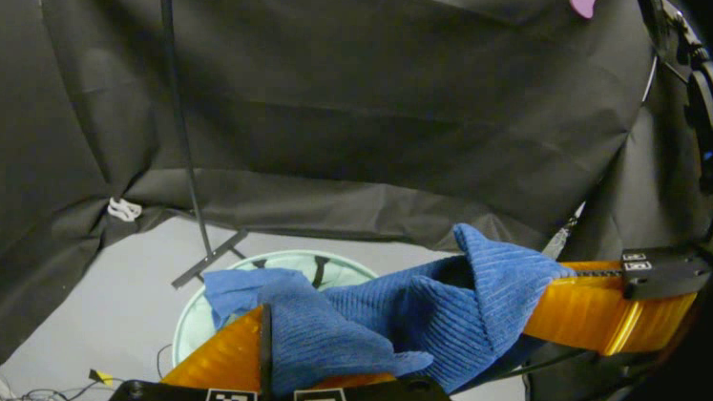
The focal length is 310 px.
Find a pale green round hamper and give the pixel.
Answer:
(190, 315)

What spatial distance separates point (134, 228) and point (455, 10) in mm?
1153

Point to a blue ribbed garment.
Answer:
(414, 309)

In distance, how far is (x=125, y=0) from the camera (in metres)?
0.368

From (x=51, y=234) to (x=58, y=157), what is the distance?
0.338 metres

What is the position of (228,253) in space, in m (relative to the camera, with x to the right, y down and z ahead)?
(-0.393, 0.197, 0.885)

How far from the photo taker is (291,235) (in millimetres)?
957

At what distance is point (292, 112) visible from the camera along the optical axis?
0.650 meters

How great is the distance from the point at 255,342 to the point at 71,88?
2.852 ft

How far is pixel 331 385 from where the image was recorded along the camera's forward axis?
3.56 inches

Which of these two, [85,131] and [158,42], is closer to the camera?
[158,42]

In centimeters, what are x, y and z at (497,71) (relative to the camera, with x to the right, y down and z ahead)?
(33.2, -30.4, 56.8)

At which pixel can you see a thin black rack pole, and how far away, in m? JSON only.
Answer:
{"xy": [172, 64], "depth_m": 0.417}

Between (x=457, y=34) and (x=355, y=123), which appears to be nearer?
(x=457, y=34)

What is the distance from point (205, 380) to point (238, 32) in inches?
24.68

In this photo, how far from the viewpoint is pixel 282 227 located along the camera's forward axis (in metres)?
0.918

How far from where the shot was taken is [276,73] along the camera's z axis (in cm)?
56.6

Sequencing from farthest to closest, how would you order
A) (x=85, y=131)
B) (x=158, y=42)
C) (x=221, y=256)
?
1. (x=221, y=256)
2. (x=85, y=131)
3. (x=158, y=42)

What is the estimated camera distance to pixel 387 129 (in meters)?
0.707

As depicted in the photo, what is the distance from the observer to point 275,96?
612mm
